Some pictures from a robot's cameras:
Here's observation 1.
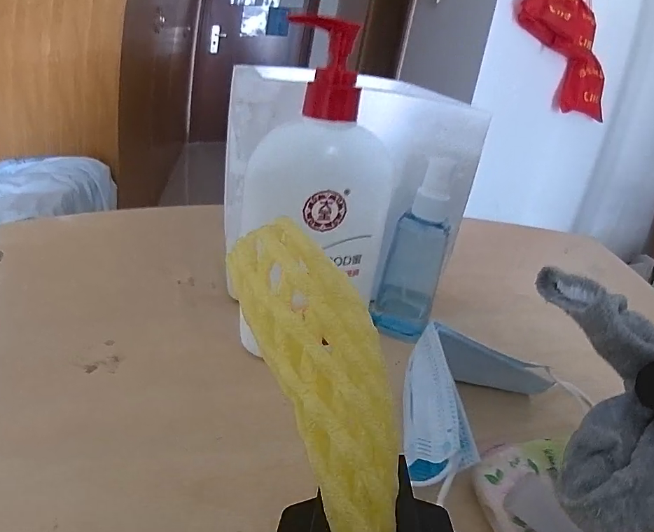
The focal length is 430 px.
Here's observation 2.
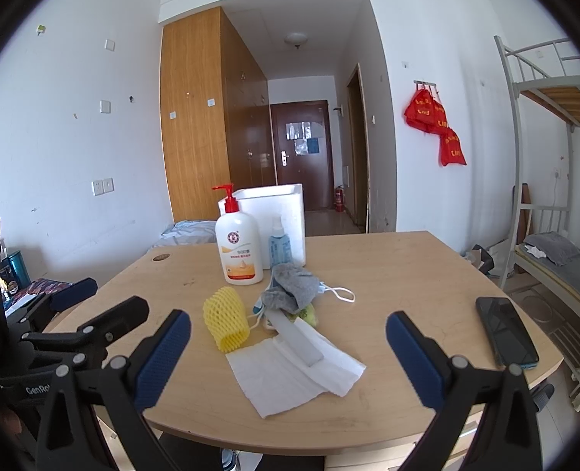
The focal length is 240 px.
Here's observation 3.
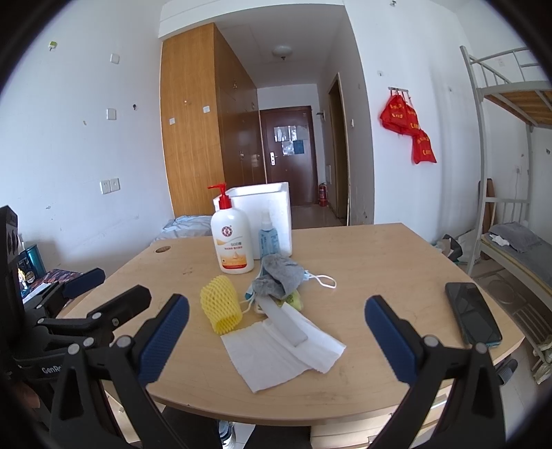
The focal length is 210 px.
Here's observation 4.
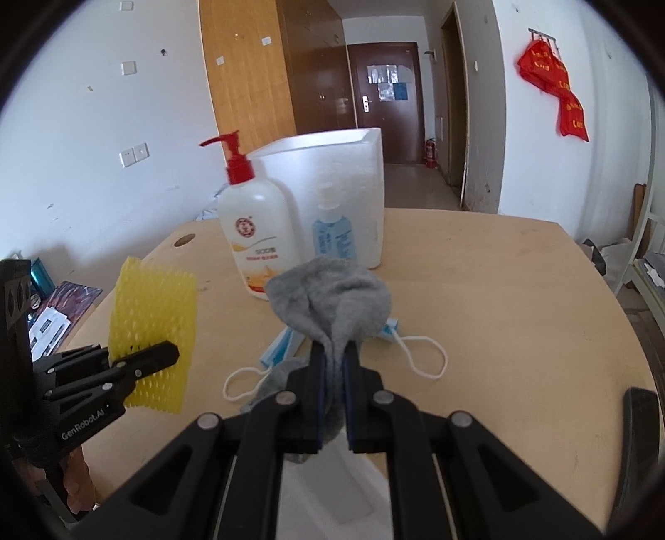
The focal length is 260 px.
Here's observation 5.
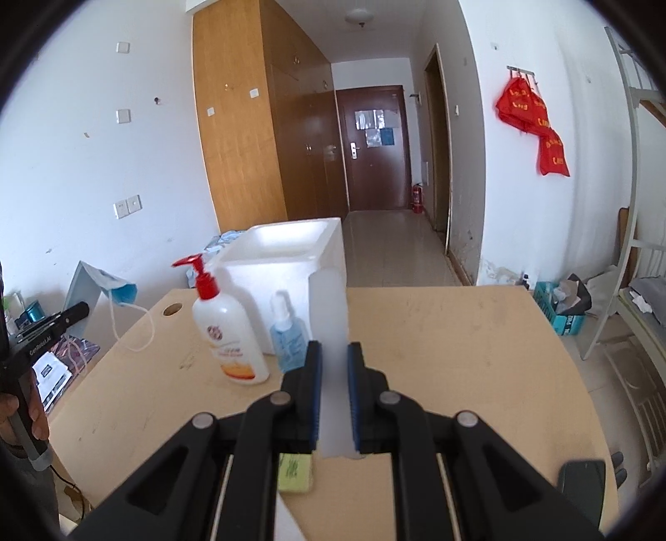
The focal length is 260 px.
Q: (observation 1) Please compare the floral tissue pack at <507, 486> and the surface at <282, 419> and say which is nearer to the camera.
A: Looking at the floral tissue pack at <507, 486> and the surface at <282, 419>, what sits nearer the lens is the floral tissue pack at <507, 486>.
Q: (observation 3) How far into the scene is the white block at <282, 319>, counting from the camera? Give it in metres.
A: The estimated depth of the white block at <282, 319> from the camera is 0.290 m.
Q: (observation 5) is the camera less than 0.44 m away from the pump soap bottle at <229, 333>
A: yes
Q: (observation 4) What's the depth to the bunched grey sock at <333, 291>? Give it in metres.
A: In camera coordinates, the bunched grey sock at <333, 291> has a depth of 0.135 m.
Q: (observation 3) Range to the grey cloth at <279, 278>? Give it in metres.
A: The estimated depth of the grey cloth at <279, 278> from the camera is 0.342 m.
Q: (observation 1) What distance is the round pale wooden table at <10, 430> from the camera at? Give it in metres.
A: The distance from the camera to the round pale wooden table at <10, 430> comes out to 0.186 m.
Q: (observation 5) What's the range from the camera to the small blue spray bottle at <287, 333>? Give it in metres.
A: From the lens, the small blue spray bottle at <287, 333> is about 0.306 m away.
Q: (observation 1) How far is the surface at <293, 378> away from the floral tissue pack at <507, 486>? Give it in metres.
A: The floral tissue pack at <507, 486> lies at a distance from the surface at <293, 378> of about 0.155 m.
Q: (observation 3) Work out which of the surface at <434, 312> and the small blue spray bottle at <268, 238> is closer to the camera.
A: Comparing the surface at <434, 312> and the small blue spray bottle at <268, 238>, the smaller distance from the camera belongs to the surface at <434, 312>.
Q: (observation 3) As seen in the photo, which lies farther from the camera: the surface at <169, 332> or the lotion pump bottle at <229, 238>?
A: Of the two, the surface at <169, 332> and the lotion pump bottle at <229, 238>, the farther is the lotion pump bottle at <229, 238>.
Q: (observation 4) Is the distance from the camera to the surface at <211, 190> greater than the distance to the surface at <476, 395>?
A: yes
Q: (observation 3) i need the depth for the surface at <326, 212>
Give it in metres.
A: The surface at <326, 212> appears at a camera distance of 3.634 m.
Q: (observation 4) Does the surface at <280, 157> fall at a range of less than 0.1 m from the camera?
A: no
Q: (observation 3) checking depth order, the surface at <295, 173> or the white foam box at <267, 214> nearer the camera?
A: Comparing the surface at <295, 173> and the white foam box at <267, 214>, the smaller distance from the camera belongs to the white foam box at <267, 214>.
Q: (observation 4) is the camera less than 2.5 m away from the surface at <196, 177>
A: yes
